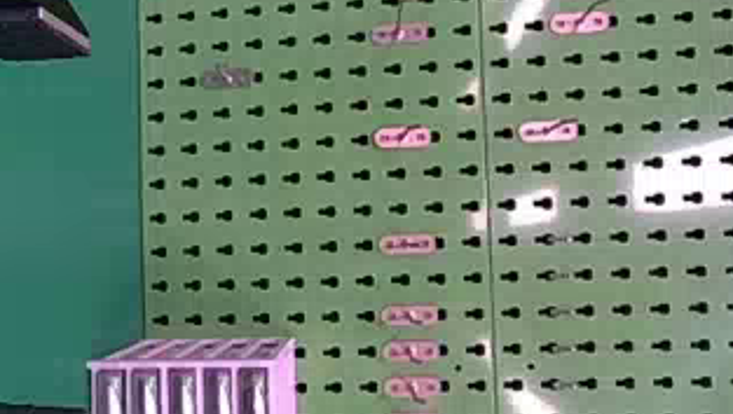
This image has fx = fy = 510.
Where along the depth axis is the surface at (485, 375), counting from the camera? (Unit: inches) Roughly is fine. That's 28 inches.
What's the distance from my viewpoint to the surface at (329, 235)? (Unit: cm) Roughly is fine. 71 centimeters.
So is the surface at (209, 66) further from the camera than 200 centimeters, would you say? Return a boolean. false
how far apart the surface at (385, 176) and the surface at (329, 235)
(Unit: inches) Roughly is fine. I get 4 inches.
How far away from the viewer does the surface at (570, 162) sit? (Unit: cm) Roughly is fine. Estimated at 72 centimeters.
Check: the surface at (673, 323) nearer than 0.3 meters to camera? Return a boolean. false
